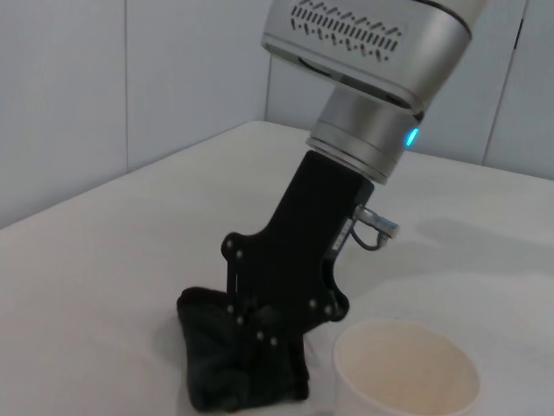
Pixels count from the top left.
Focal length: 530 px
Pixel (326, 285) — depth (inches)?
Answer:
12.1 in
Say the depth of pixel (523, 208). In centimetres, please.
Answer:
70.9 cm
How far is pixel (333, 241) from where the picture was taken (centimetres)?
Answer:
30.5 cm
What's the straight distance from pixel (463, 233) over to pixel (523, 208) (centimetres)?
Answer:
14.5 cm
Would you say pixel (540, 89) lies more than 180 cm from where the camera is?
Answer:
no
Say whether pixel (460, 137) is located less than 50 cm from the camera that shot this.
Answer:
no
